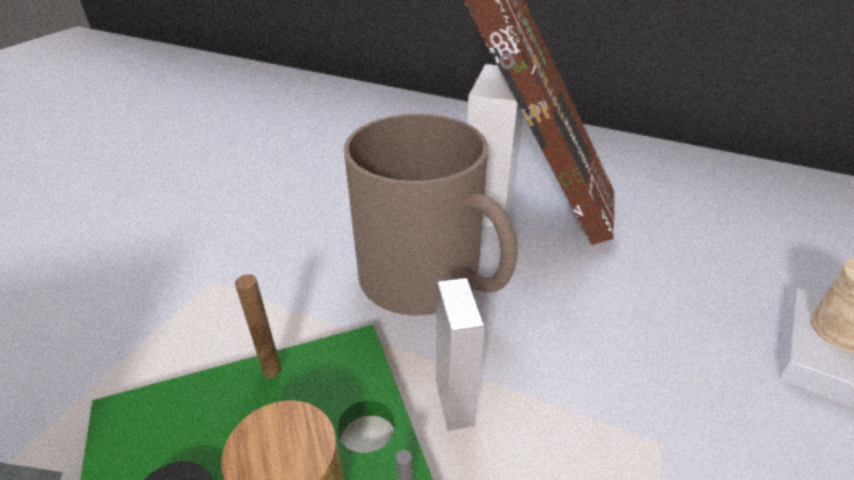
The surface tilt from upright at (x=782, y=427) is 90°.
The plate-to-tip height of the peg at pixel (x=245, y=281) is 7.0 cm.
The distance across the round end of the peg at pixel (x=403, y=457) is 0.7 cm.
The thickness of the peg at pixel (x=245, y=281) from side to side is 1.1 cm.
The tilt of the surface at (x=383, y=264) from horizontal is 90°.
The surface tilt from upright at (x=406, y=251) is 0°.
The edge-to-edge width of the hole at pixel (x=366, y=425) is 3.0 cm.
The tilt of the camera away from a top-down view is 51°.
